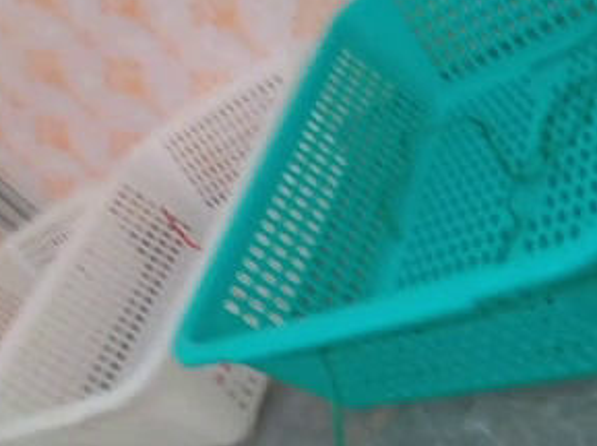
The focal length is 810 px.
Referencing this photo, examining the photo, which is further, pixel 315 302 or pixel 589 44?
pixel 589 44

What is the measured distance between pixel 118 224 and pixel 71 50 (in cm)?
18.8

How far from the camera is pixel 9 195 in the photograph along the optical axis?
38.22 inches

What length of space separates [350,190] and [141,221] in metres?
0.285

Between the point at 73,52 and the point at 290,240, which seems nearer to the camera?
the point at 290,240

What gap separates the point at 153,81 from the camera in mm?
789

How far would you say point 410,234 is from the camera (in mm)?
550

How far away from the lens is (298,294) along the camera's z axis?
1.620 ft

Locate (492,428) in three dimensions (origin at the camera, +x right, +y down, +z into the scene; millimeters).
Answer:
(90, 97, 397)

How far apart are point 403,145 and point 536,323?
28.3 cm

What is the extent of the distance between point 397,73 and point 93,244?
1.025ft

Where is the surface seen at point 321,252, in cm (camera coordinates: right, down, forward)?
(1.3, 1.9, 51.7)

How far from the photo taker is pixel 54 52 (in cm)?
79.6

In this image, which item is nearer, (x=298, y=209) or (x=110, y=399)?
(x=110, y=399)

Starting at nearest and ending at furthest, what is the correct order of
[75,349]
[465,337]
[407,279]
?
[465,337] < [407,279] < [75,349]

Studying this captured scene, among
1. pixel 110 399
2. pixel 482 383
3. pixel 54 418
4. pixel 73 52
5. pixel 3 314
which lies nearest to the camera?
pixel 482 383

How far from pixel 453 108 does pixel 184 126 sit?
259 millimetres

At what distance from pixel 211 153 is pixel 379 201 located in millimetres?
243

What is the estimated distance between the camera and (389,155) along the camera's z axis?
1.929 feet

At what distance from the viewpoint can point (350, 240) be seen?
538 mm

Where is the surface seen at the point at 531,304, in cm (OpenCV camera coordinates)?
(8.9, 3.1, 32.6)

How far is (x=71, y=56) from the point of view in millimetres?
796

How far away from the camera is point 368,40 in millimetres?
624
